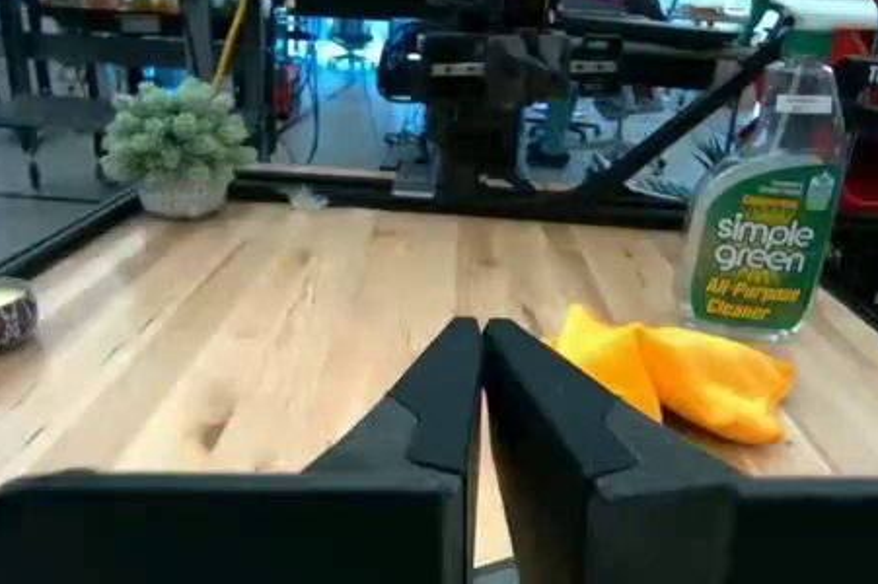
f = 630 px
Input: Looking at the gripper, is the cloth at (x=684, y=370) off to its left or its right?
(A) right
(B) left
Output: (A) right
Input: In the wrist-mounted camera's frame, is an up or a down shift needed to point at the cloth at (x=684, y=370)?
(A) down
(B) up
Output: (A) down
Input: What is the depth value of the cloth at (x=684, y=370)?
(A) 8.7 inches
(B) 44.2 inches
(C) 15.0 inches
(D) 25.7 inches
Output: (C) 15.0 inches
